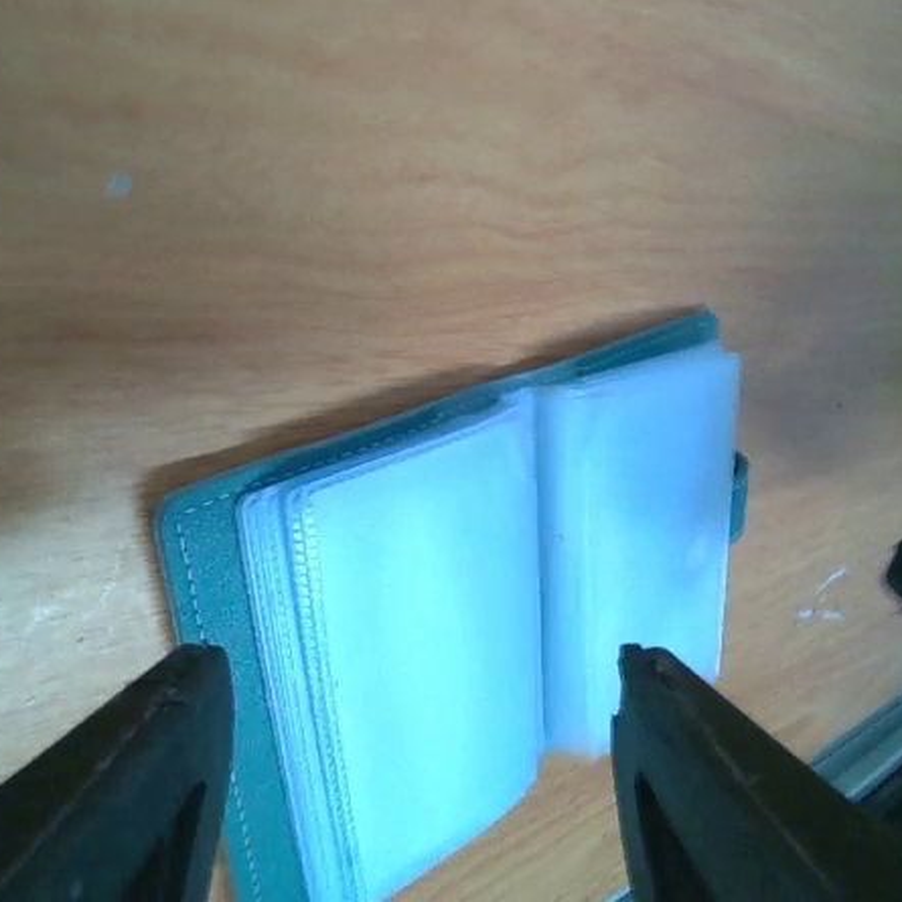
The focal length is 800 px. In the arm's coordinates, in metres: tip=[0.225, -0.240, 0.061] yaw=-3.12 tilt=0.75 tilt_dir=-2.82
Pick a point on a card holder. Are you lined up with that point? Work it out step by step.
Card holder: pixel (390, 617)
Going straight down, the gripper lands at: (236, 563)
Gap right in the picture ≈ 0.028 m
Gap up in the picture ≈ -0.018 m
Picture right, in the arm's axes = (cos(yaw), sin(yaw)) = (cos(-3.12), sin(-3.12)) = (-1.000, -0.022)
Picture up, in the arm's axes = (-sin(yaw), cos(yaw)) = (0.022, -1.000)
Move = gap right * picture right + gap up * picture up = 0.028 * (-1.000, -0.022) + (-0.018) * (0.022, -1.000) = (-0.028, 0.017) m
Target = tip + move = (0.225, -0.240) + (-0.028, 0.017) = (0.197, -0.223) m
Length of the move = sqrt((-0.028)^2 + 0.017^2) = 0.033 m
Lined up (within 0.02 m)? 0.033 >= 0.02, so no
